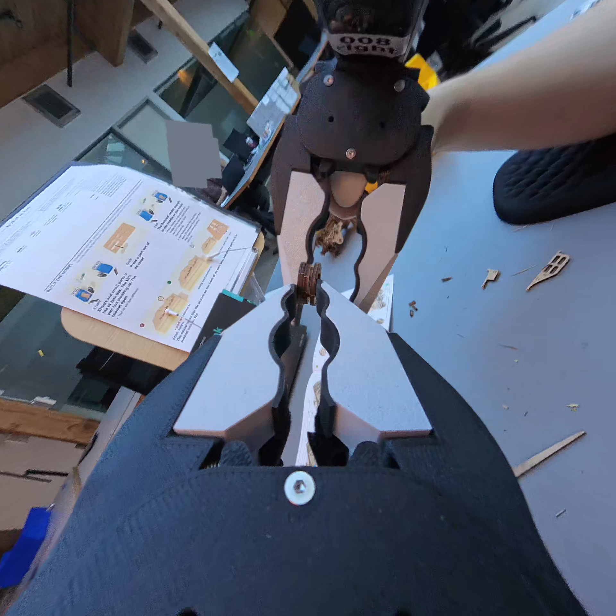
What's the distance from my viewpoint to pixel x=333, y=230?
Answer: Measured from the camera, pixel x=333, y=230 is 53.2 cm away.
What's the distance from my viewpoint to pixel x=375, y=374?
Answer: Measured from the camera, pixel x=375, y=374 is 7.9 cm away.
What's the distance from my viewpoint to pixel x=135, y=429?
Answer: Measured from the camera, pixel x=135, y=429 is 6.5 cm away.
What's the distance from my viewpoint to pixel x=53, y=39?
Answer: Measured from the camera, pixel x=53, y=39 is 346.4 cm away.
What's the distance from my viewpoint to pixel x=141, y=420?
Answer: Measured from the camera, pixel x=141, y=420 is 6.7 cm away.
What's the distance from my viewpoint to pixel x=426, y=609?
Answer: Measured from the camera, pixel x=426, y=609 is 3.7 cm away.
